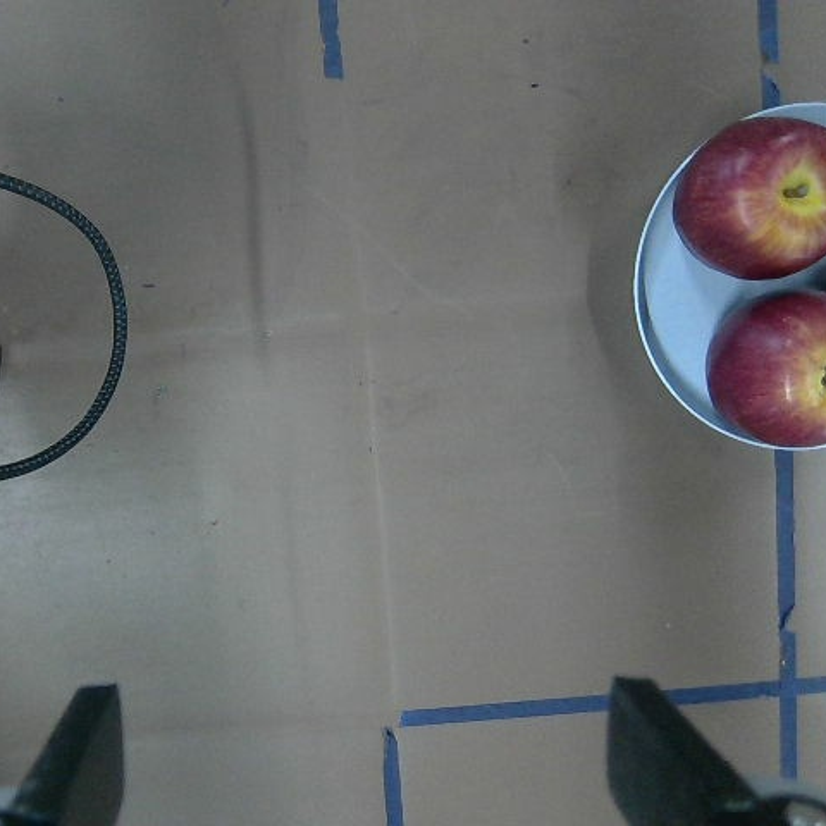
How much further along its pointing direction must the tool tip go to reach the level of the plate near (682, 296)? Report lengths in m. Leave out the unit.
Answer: 0.292
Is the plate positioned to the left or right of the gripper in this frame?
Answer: right
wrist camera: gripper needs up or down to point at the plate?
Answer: up
